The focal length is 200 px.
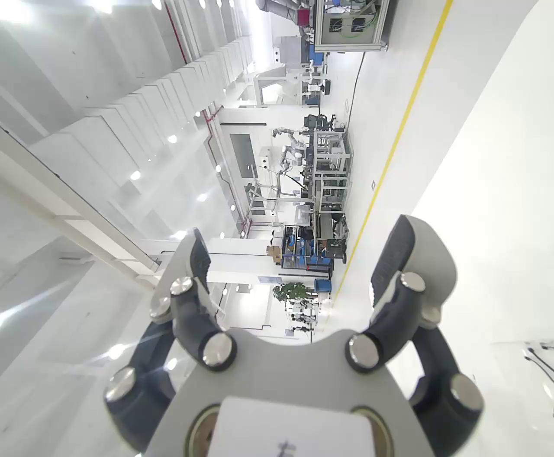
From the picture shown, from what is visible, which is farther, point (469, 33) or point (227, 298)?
point (227, 298)

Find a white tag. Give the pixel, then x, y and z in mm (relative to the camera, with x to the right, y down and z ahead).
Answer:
[293, 429], at (0, 49, 44)

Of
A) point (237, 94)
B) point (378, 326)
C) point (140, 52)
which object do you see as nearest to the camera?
point (378, 326)

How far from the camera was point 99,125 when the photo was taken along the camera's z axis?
274.0 cm

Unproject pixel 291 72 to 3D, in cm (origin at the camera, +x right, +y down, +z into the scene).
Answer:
(-4.7, -413.2, 562.2)

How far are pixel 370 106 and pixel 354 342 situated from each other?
11.697ft

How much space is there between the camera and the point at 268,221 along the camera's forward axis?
290.48 inches

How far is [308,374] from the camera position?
54 millimetres

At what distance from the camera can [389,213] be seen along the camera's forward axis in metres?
2.280

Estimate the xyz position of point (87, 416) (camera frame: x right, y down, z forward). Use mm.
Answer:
(-3572, 3511, 3272)

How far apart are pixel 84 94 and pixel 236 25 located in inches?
167.42

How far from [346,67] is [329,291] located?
5472 millimetres

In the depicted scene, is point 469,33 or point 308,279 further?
point 308,279

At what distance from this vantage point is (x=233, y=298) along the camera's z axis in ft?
23.488

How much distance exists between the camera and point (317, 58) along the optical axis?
5.301 meters

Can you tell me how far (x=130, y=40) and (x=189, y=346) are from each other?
521.3cm

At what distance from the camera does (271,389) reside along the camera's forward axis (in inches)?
2.04

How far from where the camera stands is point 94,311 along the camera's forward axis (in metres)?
3.499
